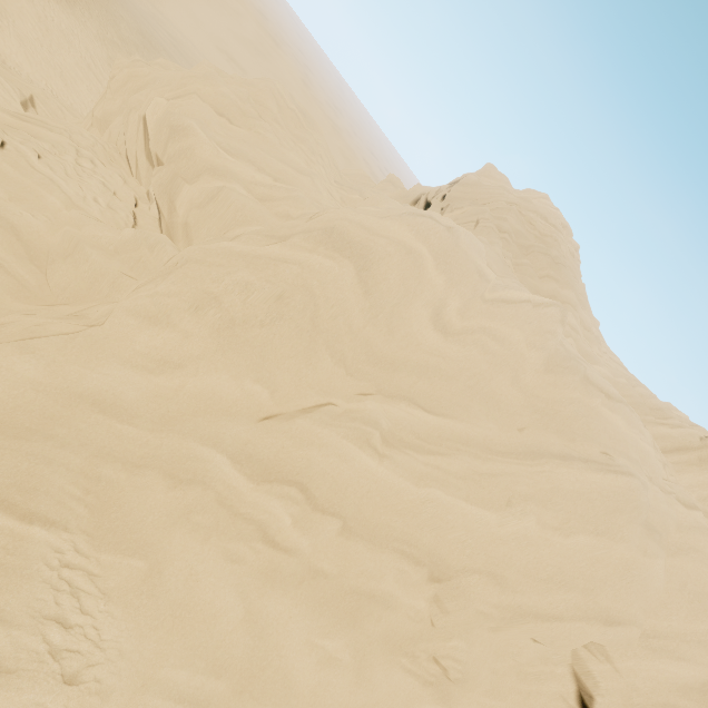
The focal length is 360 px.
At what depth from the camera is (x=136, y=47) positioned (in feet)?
146

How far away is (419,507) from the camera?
25.5 ft

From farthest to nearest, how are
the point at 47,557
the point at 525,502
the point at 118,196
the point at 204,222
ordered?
the point at 118,196, the point at 204,222, the point at 525,502, the point at 47,557

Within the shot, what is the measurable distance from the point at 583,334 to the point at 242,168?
15.2 metres

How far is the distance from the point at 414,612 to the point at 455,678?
1.89 meters

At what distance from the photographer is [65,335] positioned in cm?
666

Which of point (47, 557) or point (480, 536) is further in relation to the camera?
point (480, 536)

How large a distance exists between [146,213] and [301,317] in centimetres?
1136

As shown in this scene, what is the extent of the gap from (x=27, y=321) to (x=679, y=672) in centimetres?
1715

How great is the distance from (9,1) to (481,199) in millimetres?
44585

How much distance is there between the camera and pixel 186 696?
550 cm

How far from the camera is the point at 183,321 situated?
22.8 ft

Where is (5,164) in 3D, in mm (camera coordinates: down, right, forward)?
(-5962, -10949, 11200)

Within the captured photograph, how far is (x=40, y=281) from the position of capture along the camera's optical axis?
432 inches

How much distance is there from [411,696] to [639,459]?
8.32 metres

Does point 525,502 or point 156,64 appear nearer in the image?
point 525,502

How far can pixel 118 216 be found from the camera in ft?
42.5

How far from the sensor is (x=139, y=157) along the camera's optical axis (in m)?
14.4

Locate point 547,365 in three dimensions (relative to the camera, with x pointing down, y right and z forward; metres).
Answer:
(0.31, 5.17, 9.53)

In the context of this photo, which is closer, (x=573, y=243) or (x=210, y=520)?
(x=210, y=520)

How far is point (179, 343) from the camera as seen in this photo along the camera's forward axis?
7.04m

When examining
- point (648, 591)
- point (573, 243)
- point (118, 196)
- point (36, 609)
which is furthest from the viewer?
point (573, 243)

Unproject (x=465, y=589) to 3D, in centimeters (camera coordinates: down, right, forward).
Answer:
(528, 251, 797)
